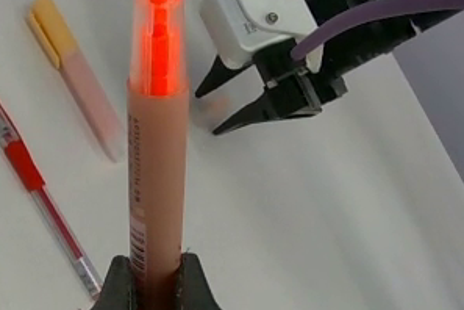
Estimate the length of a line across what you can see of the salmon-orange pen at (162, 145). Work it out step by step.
Physical span ≈ 1.0 cm
Endpoints: (129, 144), (186, 146)
Apparent span = √((186 - 129)² + (146 - 144)²) = 57 px
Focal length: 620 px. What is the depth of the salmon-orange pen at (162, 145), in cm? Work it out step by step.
Depth = focal length · physical span / apparent span = 620 · 1.0 / 57 = 10.9 cm
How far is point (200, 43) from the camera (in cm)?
51.0
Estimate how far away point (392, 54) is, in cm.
81.3
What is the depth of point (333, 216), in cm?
52.5
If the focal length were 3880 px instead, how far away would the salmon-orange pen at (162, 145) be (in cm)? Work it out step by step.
Depth = focal length · physical span / apparent span = 3880 · 1.0 / 57 = 68.1 cm
